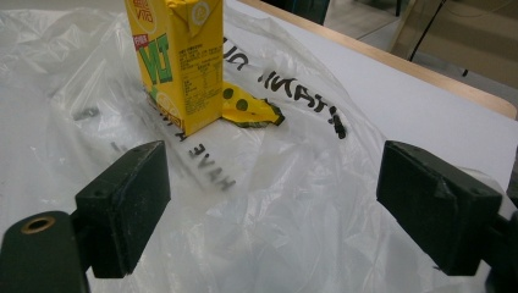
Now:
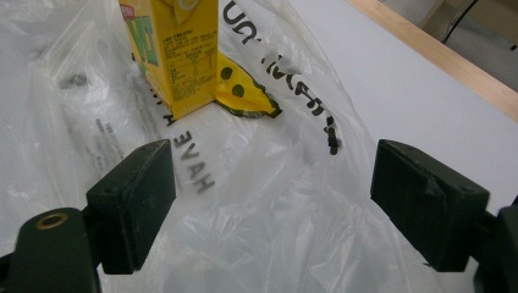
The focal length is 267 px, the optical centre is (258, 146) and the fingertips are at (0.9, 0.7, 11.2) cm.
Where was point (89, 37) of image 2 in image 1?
[101, 74]
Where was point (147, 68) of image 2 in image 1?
[158, 90]
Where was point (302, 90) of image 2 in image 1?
[301, 94]
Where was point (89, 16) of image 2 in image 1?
[102, 55]
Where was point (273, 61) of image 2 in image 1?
[268, 76]
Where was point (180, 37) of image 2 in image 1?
[192, 50]
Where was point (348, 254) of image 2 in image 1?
[378, 229]
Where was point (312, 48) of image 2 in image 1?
[303, 55]
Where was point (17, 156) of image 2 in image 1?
[41, 174]
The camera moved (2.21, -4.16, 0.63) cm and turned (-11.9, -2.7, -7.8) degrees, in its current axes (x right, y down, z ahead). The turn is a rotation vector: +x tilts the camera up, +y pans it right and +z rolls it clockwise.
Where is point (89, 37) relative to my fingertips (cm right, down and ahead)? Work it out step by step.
Same point in image 1: (101, 74)
Lens distortion: small
With the camera's turn undone = (101, 74) rotated by (11.9, 2.7, 7.8) degrees = (120, -9)
Shift in y = -9 - 37 = -46 px
Pixels from centre = -9 - 146 = -155 px
Depth = (focal length * move down - pixels from centre * move ahead) / shift = (267 * (-4.16) - (-155) * 0.63) / (-46) = (-1110.72 - (-97.65)) / (-46) = -1013.07 / (-46) = 22.0 cm
Right of the camera ≈ -14.1 cm
Down from the camera ≈ -9.1 cm
Offset = (right, down, depth) - fingertips = (-14.1, -9.1, 22.0) - (0.9, 0.7, 11.2) = (-15.0, -9.8, 10.8) cm
Between the fingers? no
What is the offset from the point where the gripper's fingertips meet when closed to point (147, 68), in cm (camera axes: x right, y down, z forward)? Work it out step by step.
Same point in image 1: (158, 90)
Lens distortion: small
With the camera's turn undone = (158, 90) rotated by (11.9, 2.7, 7.8) degrees = (178, 17)
Shift in y = 17 - 68 = -51 px
Pixels from centre = 17 - 146 = -129 px
Depth = (focal length * move down - pixels from centre * move ahead) / shift = (267 * (-4.16) - (-129) * 0.63) / (-51) = (-1110.72 - (-81.27)) / (-51) = -1029.45 / (-51) = 20.2 cm
Right of the camera = (x - centre x) * depth / focal length = (147 - 258) * 20.2 / 267 = -8.4 cm
Down from the camera = (y - centre y) * depth / focal length = (68 - 146) * 20.2 / 267 = -5.9 cm
Offset = (right, down, depth) - fingertips = (-8.4, -5.9, 20.2) - (0.9, 0.7, 11.2) = (-9.3, -6.6, 9.0) cm
Between the fingers? no
